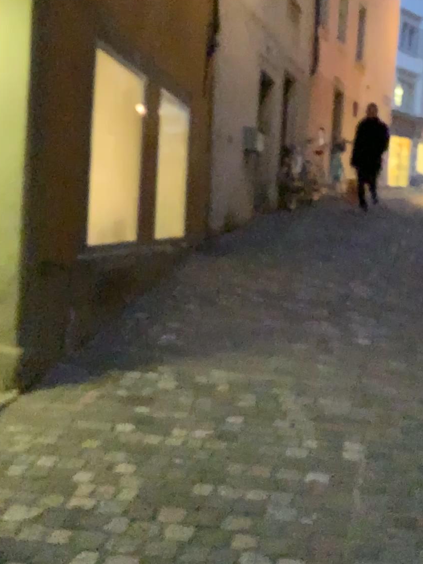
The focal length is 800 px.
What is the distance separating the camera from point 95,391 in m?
3.88

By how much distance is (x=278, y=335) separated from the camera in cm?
482

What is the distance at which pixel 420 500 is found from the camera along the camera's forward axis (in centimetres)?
270

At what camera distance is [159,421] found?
11.4ft

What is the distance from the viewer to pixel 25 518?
102 inches

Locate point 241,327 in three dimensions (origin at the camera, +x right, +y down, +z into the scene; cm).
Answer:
(19, 28, 495)

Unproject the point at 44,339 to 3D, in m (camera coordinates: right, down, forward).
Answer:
(-0.86, 0.29, 4.19)

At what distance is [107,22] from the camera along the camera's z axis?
186 inches

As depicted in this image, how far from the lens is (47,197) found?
404cm

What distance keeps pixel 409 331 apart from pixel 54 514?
2865mm

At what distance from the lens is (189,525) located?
2544 mm

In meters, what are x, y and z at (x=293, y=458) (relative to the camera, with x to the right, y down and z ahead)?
(0.31, 0.67, 3.05)

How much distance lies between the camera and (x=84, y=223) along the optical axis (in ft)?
14.9

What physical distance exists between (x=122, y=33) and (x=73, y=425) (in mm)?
2636
